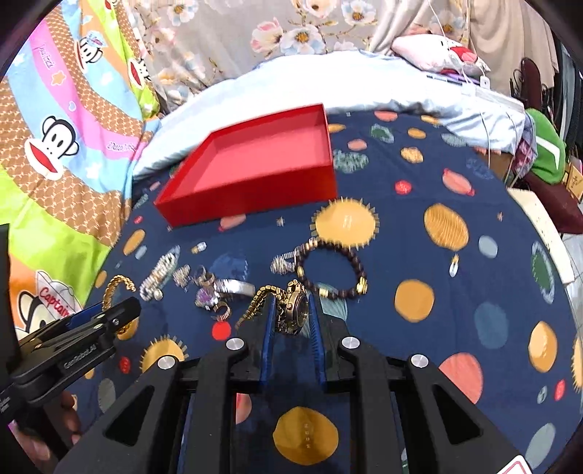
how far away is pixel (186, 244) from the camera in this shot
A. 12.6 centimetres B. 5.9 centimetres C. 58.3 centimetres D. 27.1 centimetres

D

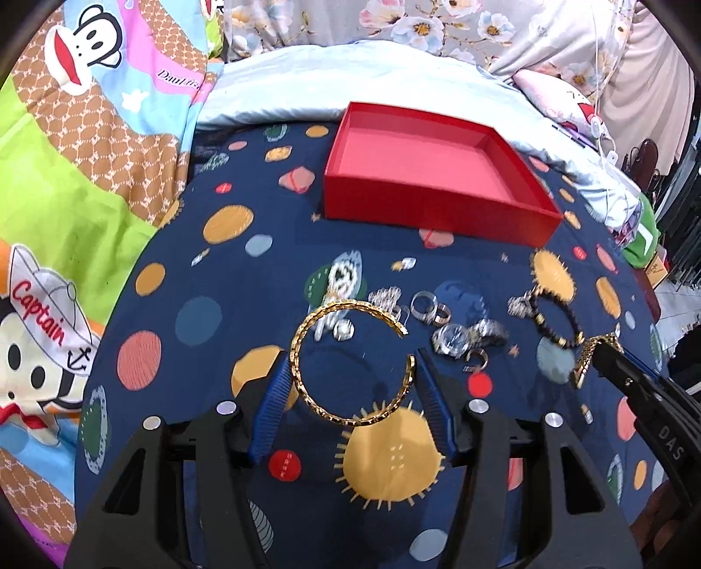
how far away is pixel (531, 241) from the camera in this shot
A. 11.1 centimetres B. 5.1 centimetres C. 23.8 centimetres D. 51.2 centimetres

C

